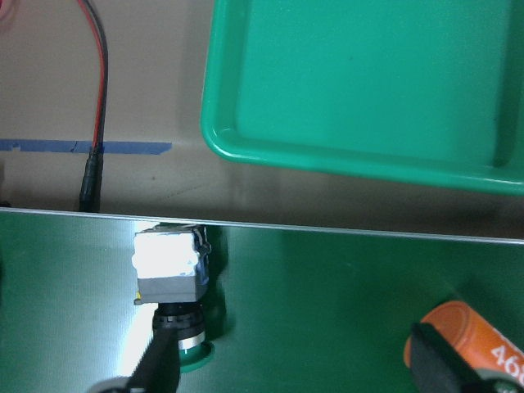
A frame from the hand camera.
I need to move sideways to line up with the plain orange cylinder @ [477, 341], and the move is 0.09 m right.
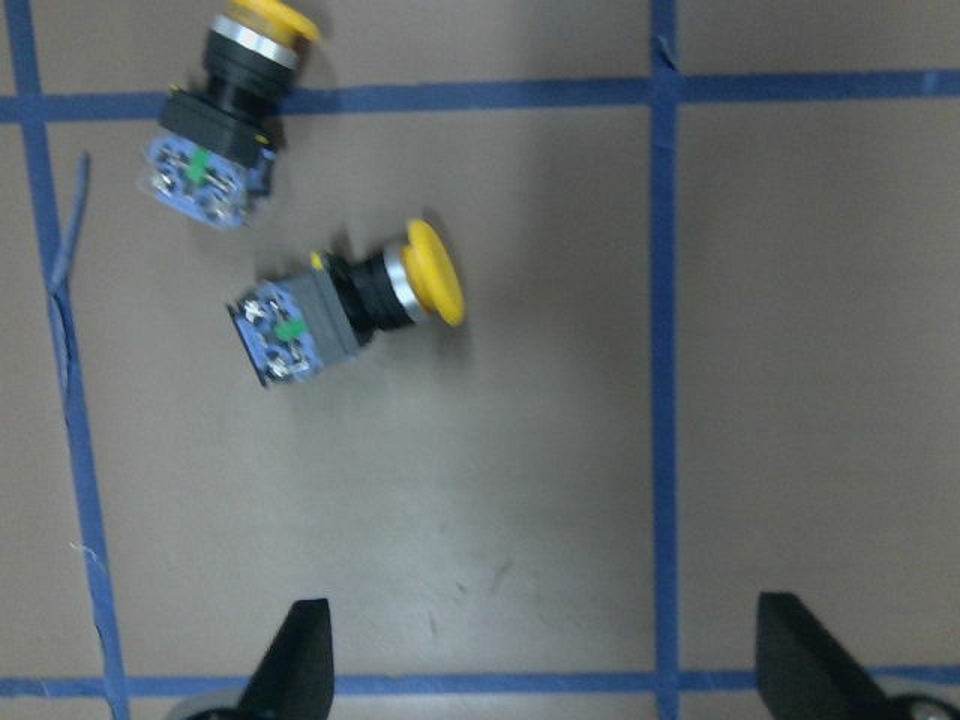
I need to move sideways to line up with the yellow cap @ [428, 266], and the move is 0.03 m left.
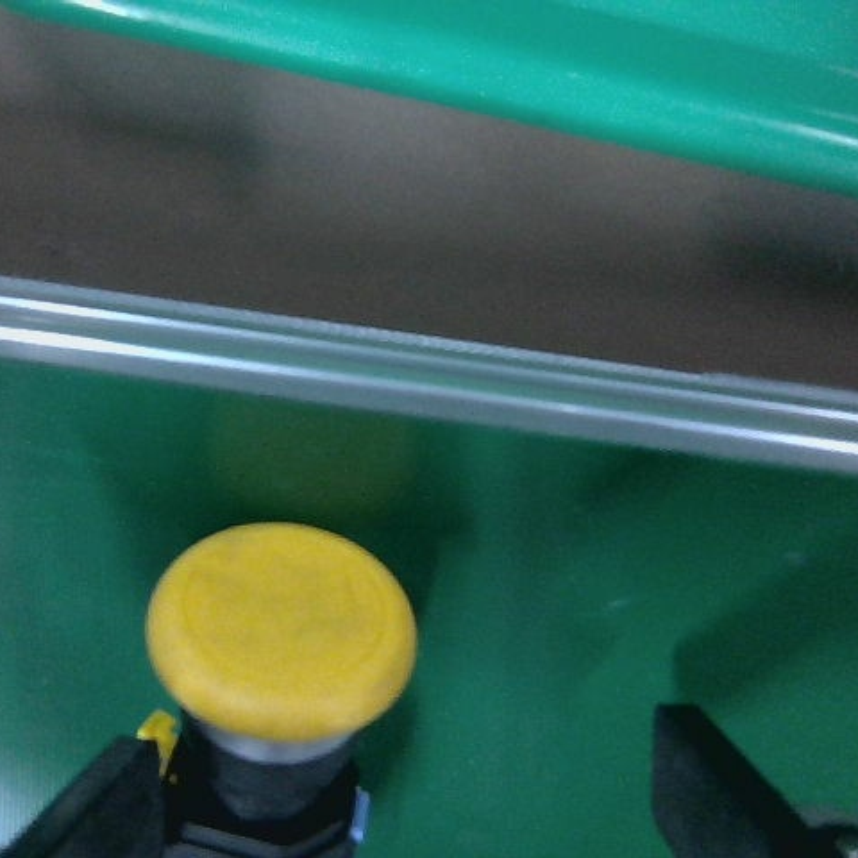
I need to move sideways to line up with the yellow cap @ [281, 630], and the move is 0.02 m left.
